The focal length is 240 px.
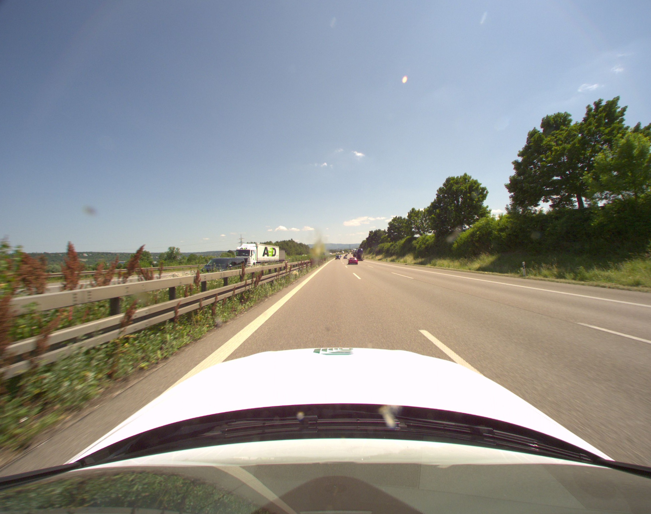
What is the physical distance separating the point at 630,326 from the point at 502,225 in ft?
91.1

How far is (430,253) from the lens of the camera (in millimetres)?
46678

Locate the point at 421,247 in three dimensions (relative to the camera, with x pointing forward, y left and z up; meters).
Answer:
(50.87, -19.03, 1.65)

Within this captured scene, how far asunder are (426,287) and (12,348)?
12.6 metres

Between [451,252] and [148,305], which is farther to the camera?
[451,252]

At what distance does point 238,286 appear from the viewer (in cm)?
772

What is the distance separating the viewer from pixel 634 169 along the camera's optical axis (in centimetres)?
1587

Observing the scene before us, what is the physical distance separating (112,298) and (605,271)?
2194cm

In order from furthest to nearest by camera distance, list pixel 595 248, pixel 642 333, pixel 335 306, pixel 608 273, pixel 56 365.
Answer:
1. pixel 595 248
2. pixel 608 273
3. pixel 335 306
4. pixel 642 333
5. pixel 56 365

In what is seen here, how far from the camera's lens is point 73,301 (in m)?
3.05

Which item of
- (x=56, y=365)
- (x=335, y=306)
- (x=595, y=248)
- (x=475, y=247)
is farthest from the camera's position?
(x=475, y=247)

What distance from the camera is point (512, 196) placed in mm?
26090

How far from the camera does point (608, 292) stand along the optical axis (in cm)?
984

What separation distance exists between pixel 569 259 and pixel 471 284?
11918 mm

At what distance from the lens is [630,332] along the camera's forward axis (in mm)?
4776

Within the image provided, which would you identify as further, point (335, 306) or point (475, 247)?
point (475, 247)

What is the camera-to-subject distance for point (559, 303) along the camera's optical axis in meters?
7.68

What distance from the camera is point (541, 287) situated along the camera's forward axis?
11.6 meters

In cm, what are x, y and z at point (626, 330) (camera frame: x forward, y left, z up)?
(491, -598, -149)

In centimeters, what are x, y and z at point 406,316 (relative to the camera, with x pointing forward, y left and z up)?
(623, -196, -154)

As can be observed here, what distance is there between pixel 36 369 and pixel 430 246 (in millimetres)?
51163

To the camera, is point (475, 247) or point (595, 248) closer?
point (595, 248)

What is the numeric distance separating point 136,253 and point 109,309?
129cm
